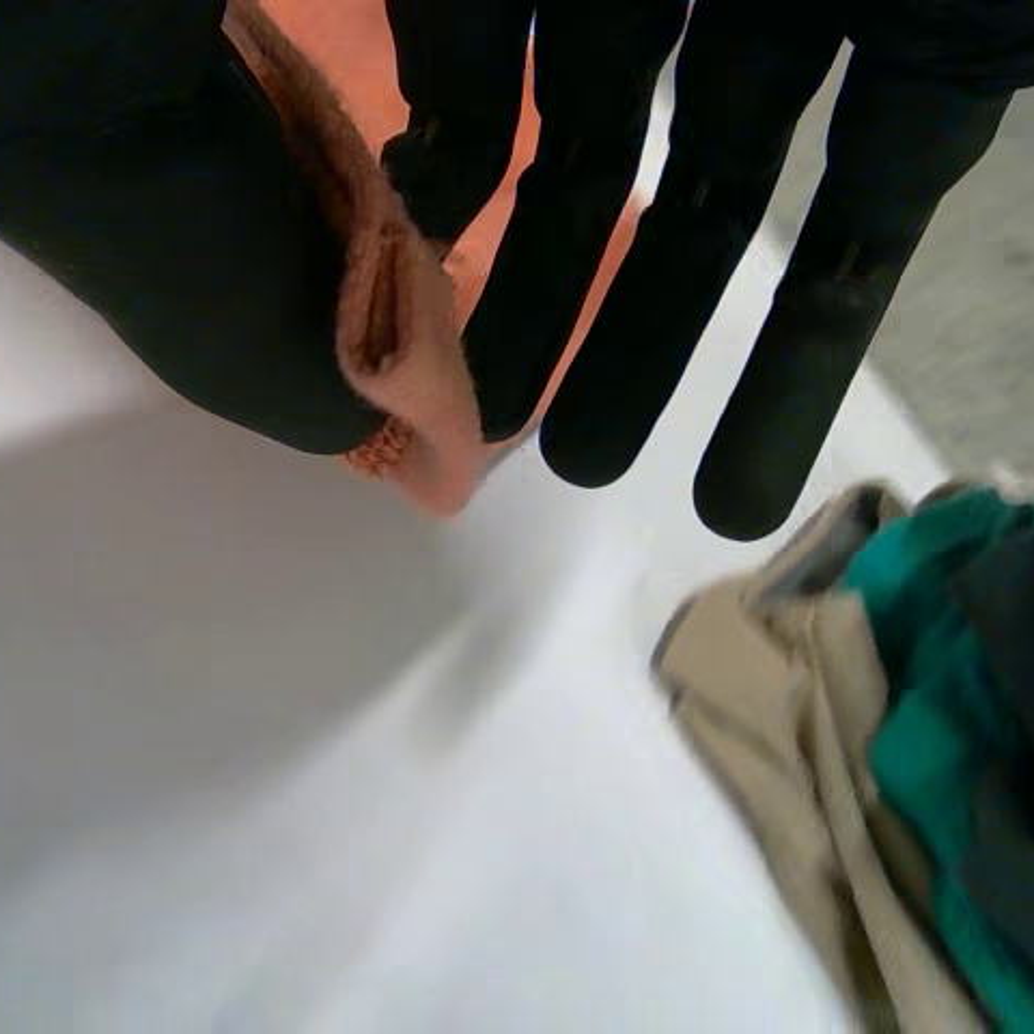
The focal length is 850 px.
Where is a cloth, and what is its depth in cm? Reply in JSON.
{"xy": [948, 727], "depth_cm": 21.8}
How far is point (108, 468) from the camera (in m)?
0.171
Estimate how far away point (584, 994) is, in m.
0.180
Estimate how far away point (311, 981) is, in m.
0.146
